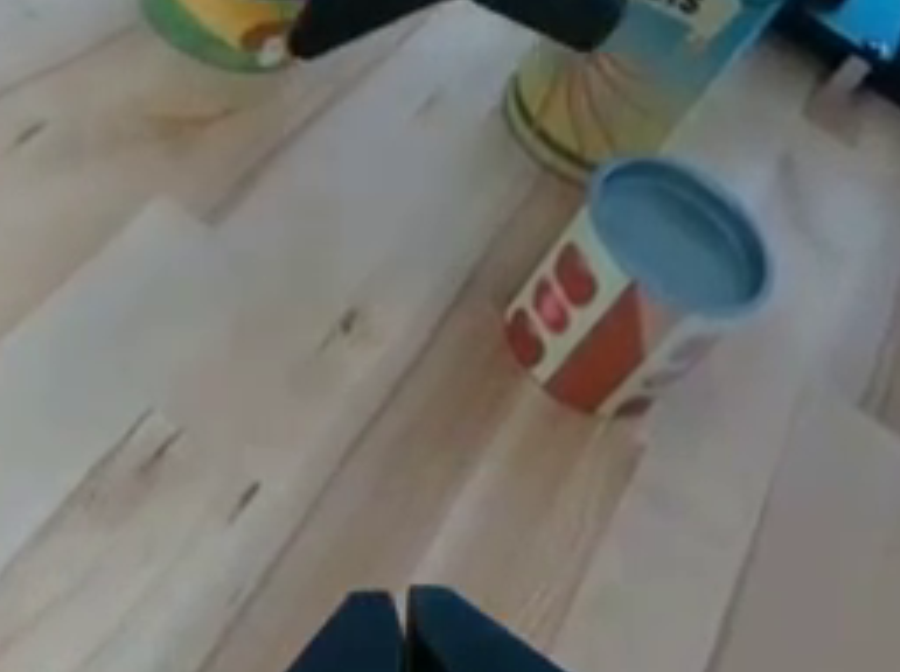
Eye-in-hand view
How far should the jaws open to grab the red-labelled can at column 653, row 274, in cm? Probably around 5.7 cm.
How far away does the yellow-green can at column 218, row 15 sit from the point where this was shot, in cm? It's 39.2 cm away.
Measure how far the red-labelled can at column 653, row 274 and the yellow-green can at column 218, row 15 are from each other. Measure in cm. roughly 17.5 cm
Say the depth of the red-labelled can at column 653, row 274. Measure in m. Its depth is about 0.332 m.
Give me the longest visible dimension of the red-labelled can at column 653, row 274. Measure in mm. Approximately 83 mm.
